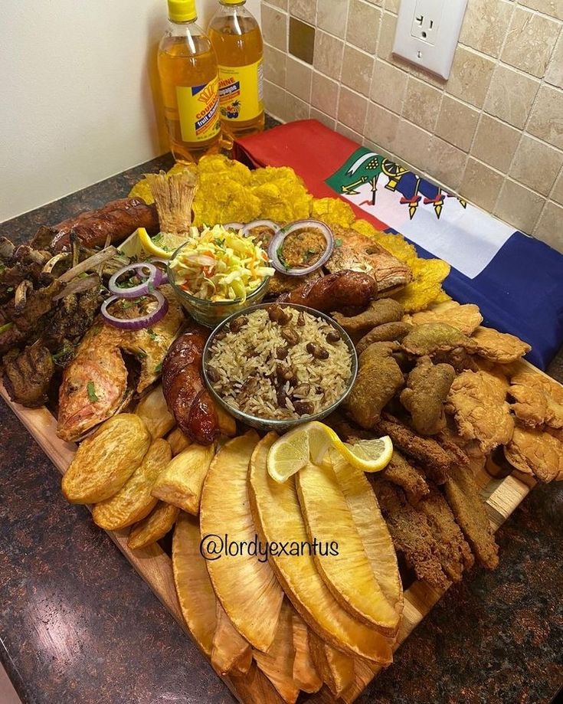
Guess the length of the lemon wedge at (319, 445).
Answer: In the real world, the longest dimension of the lemon wedge at (319, 445) is about 10.5 cm.
So how far away from us is the glass bowl of rice and beans at (279, 365) in this picture?
Answer: The glass bowl of rice and beans at (279, 365) is at a depth of 72.3 cm.
To pick up the glass bowl of coleslaw at (218, 273), how wide is it across?
Answer: From the image, the width of the glass bowl of coleslaw at (218, 273) is estimated at 9.9 cm.
How far back from the lens is the glass bowl of coleslaw at (218, 273)?
Answer: Seen from the camera, the glass bowl of coleslaw at (218, 273) lies at a depth of 76.9 cm.
will need to grip the glass bowl of rice and beans at (279, 365), how wide is it
Answer: The width of the glass bowl of rice and beans at (279, 365) is 14.1 cm.
How far does the camera sit from the lemon wedge at (319, 445)?
Answer: The lemon wedge at (319, 445) lies at roughly 68.3 cm from the camera.
